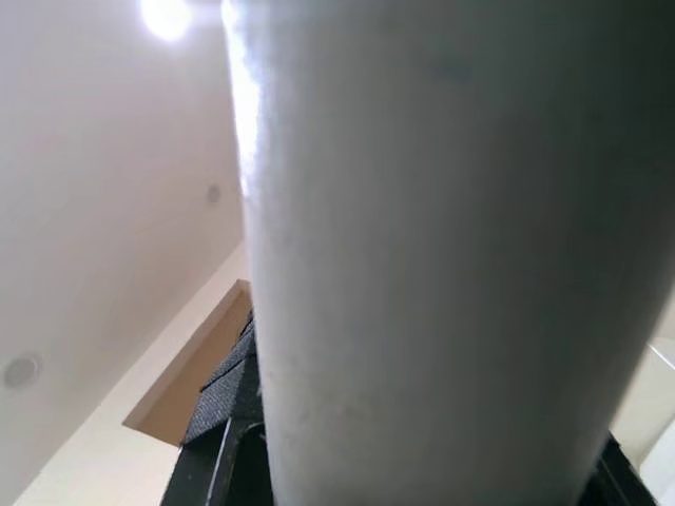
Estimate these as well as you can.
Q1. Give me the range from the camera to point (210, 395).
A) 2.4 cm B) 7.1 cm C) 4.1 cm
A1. B

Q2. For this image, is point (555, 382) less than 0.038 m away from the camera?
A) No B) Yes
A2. A

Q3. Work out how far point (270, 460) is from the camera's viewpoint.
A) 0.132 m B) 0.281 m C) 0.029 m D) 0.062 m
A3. D

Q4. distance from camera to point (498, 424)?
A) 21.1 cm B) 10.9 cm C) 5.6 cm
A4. C

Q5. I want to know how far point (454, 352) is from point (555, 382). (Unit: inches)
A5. 0.6 in

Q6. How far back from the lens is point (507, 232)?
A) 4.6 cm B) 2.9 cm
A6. A

